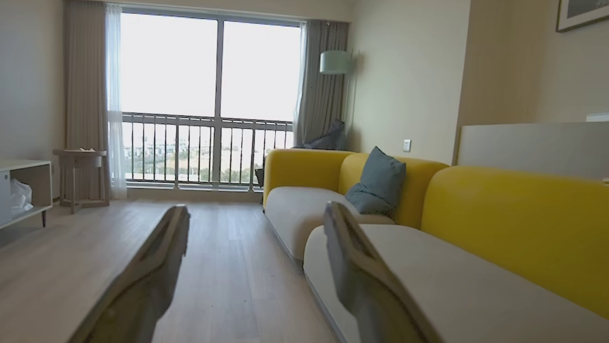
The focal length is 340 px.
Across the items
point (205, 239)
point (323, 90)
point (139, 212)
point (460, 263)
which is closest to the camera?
point (460, 263)

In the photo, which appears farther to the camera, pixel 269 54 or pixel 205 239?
pixel 269 54

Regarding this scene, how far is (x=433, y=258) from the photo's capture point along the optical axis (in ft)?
3.917

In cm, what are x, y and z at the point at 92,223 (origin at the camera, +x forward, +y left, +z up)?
(238.3, 160.6, -40.1)

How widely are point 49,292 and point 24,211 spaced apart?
2.959 ft

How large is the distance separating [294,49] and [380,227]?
8.486 feet

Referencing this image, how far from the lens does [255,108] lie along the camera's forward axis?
3607 mm

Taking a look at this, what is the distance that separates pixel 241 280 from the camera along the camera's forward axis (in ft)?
5.606

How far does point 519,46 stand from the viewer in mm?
1931

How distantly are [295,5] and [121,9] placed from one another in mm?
1785

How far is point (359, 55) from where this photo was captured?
3.266 metres

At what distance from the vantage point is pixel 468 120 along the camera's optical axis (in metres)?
1.978

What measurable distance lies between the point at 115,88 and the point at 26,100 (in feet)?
2.798

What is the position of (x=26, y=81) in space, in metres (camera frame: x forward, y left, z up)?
(2.370, 2.211, 0.718)

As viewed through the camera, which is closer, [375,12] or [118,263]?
[118,263]

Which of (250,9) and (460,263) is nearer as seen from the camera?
(460,263)

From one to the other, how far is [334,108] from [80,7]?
2725mm

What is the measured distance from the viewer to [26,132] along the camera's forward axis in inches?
93.33

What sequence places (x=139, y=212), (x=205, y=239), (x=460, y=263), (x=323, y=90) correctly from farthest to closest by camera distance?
(x=323, y=90)
(x=139, y=212)
(x=205, y=239)
(x=460, y=263)

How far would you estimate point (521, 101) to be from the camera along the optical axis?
1906mm

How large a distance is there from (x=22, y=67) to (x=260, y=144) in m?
2.247

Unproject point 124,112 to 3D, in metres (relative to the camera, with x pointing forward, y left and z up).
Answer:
(3.293, 1.875, 0.617)

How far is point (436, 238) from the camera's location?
4.876ft
